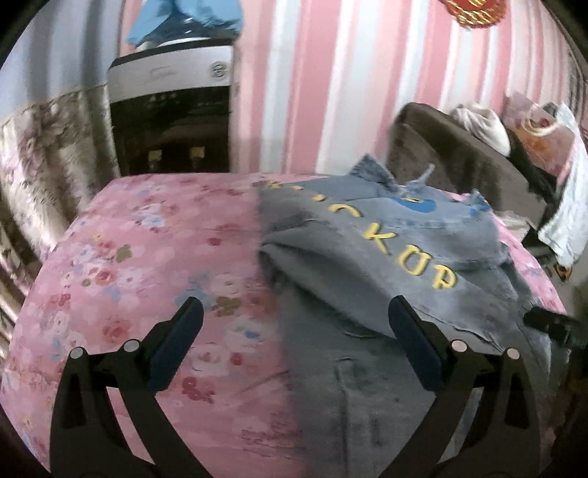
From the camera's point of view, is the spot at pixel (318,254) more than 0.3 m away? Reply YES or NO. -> NO
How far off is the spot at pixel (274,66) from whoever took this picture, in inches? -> I'd estimate 25.5 in.
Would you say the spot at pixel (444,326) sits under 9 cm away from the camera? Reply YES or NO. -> NO
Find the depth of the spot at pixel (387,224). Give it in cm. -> Maybe 29.9 cm.
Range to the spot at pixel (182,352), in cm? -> Maybe 7.9 cm.
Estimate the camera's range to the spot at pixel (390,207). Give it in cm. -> Estimated at 30.7 cm.
